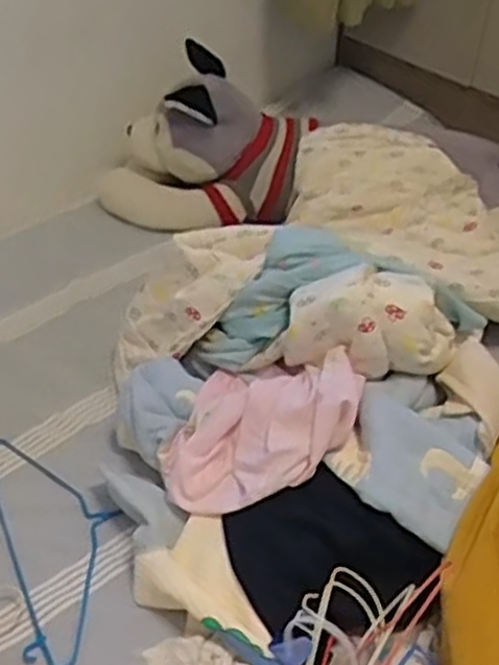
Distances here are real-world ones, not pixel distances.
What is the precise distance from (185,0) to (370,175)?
1.631 ft

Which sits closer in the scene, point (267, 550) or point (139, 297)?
point (267, 550)

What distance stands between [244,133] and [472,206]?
15.95 inches

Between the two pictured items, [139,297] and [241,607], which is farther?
[139,297]

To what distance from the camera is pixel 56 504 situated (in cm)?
102.1

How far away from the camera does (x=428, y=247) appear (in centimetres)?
130.4

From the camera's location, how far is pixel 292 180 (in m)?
1.388

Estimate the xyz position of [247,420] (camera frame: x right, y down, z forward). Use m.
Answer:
(-0.002, 0.112, 0.987)

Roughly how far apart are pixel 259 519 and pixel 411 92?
3.502 feet

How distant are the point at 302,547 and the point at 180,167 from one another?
78.1 cm

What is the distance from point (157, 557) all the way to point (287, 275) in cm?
39.6

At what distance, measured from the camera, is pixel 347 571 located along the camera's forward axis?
900mm

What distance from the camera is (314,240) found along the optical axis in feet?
3.551

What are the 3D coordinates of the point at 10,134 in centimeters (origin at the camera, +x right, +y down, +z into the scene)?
(-40.5, -33.1, 140.9)

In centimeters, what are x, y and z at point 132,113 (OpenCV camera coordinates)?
(-20.8, -38.3, 147.3)

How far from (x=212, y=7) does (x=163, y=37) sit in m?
0.107

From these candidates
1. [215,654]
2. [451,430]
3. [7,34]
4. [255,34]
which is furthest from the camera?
[255,34]

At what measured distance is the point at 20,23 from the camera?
1309mm

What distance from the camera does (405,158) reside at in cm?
137.0

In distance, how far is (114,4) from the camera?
137.5 centimetres

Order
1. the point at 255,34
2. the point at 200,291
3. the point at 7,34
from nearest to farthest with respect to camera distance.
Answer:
the point at 200,291 < the point at 7,34 < the point at 255,34

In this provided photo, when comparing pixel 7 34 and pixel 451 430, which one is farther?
pixel 7 34

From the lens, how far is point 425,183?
1356 mm
